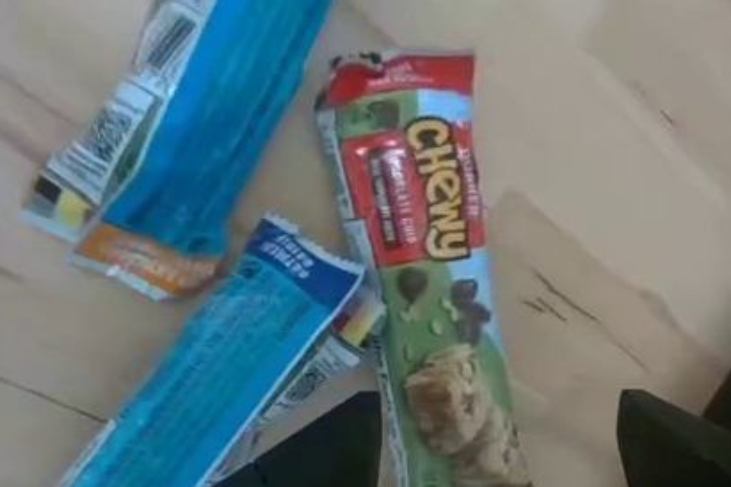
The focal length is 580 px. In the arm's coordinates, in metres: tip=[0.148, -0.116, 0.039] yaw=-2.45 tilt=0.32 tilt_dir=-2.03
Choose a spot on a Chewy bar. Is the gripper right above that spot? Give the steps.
Chewy bar: pixel (443, 295)
Where the gripper would land: (437, 350)
Offset right in the image ≈ 0.002 m
Offset up in the image ≈ 0.014 m
Image right, in the arm's axes = (cos(yaw), sin(yaw)) = (cos(-2.45), sin(-2.45)) = (-0.770, -0.638)
Image up, in the arm's axes = (-sin(yaw), cos(yaw)) = (0.638, -0.770)
Move = offset right × image right + offset up × image up = 0.002 × (-0.770, -0.638) + 0.014 × (0.638, -0.770) = (0.007, -0.012) m
Target = tip + move = (0.148, -0.116) + (0.007, -0.012) = (0.155, -0.128) m
Distance to move = √(0.007² + (-0.012)²) = 0.014 m
Lined up (within 0.02 m)? 0.014 < 0.02, so yes
